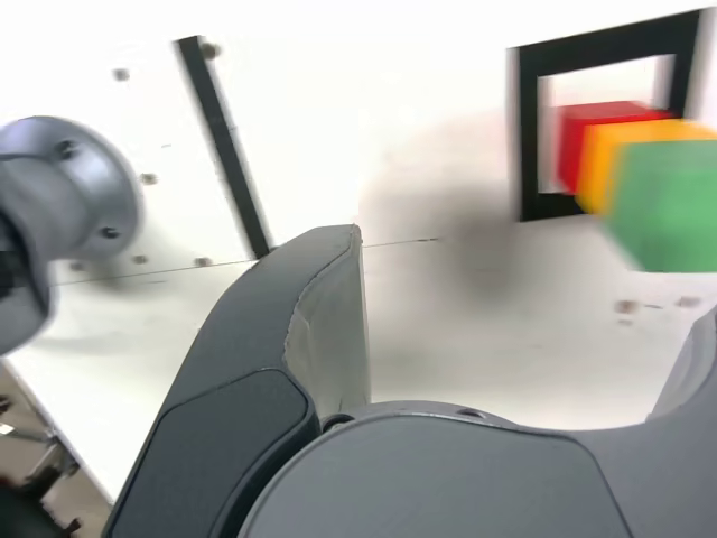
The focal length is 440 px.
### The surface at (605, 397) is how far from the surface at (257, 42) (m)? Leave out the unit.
0.368

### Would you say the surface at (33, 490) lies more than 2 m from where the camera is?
No

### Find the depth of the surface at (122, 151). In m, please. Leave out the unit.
0.296

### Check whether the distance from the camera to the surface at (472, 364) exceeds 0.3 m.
Yes

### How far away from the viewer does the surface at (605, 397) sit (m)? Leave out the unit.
0.355

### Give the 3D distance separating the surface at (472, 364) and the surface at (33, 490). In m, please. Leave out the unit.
1.569

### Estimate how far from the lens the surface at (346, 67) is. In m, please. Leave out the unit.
0.254

